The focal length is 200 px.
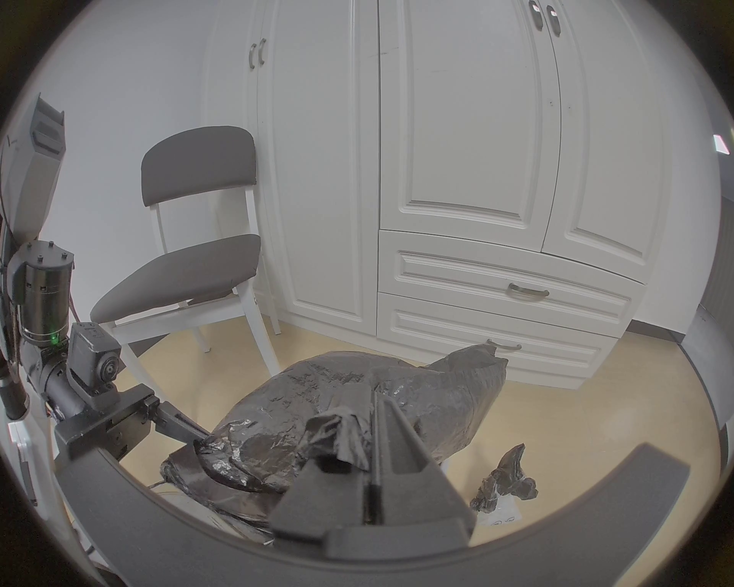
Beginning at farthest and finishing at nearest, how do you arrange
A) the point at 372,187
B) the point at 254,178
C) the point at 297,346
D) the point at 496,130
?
the point at 297,346, the point at 254,178, the point at 372,187, the point at 496,130

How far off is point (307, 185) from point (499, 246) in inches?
20.39

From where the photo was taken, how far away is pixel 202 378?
556mm

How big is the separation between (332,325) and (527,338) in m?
0.649

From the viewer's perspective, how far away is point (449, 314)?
529mm

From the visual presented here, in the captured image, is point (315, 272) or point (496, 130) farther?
point (315, 272)

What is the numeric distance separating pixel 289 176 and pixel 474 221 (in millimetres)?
515

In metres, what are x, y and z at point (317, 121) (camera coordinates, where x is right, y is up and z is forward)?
(-0.128, 0.441, 0.401)

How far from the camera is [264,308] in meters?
0.855

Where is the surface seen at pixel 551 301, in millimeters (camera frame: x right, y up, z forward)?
(469, -21, 394)

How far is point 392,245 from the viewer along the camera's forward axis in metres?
0.499

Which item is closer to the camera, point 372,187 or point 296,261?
point 372,187

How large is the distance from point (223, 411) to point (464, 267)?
2.635 ft

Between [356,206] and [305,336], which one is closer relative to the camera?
[356,206]

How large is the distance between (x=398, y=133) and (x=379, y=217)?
20.3 cm

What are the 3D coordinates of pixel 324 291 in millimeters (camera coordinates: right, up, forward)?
(-147, 6, 666)

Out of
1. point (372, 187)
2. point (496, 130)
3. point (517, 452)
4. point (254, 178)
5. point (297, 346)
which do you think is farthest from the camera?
point (297, 346)

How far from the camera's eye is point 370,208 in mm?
473

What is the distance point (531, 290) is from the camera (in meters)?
0.397

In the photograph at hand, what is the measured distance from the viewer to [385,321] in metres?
0.627

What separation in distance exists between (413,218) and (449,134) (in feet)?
0.674

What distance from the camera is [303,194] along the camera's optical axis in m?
0.520

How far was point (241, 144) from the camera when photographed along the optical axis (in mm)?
441
